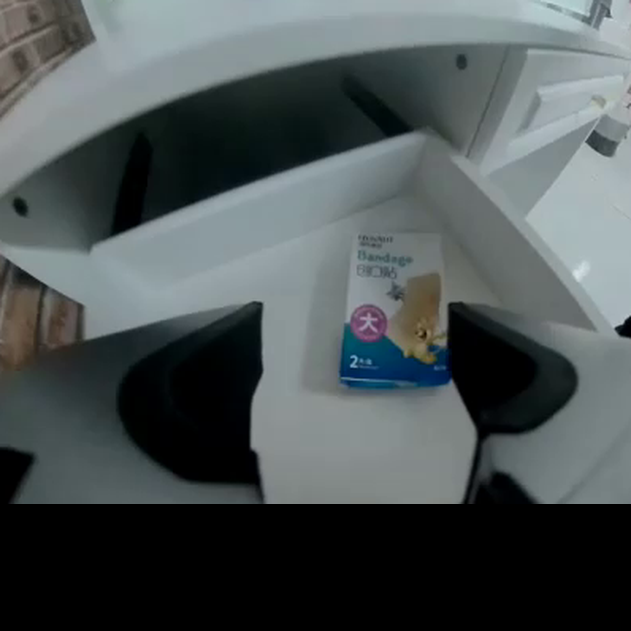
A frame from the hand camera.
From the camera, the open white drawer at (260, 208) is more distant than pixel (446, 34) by 128 millimetres.
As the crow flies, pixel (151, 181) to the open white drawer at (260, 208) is 238 millimetres.
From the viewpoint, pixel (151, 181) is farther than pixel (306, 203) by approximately 106 millimetres.
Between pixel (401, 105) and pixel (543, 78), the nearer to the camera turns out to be pixel (543, 78).
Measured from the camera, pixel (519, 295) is 170 millimetres away.
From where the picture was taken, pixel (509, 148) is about 188 millimetres away.
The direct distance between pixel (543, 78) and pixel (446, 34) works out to 149 millimetres.
